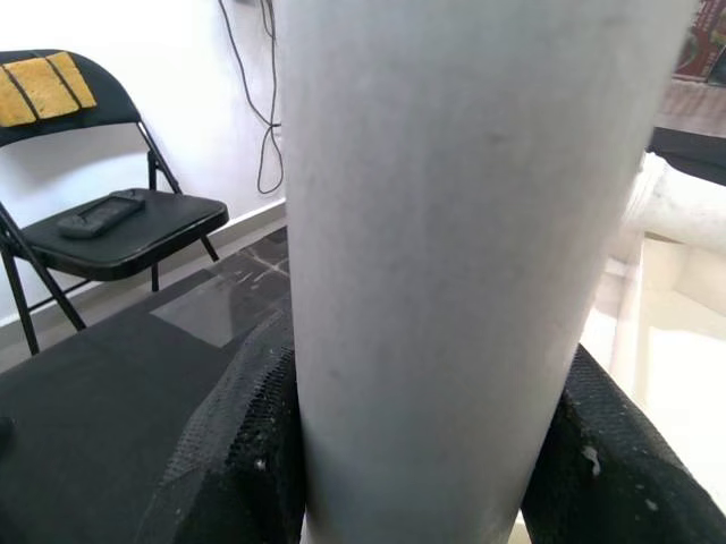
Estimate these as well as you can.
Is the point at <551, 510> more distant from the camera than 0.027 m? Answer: Yes.
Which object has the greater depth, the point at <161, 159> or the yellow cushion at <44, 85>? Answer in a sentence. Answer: The point at <161, 159> is more distant.
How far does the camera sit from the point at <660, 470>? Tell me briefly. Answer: 0.057 m from the camera.
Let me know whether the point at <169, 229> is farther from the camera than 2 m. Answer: No.
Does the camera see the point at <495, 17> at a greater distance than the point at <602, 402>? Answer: No.
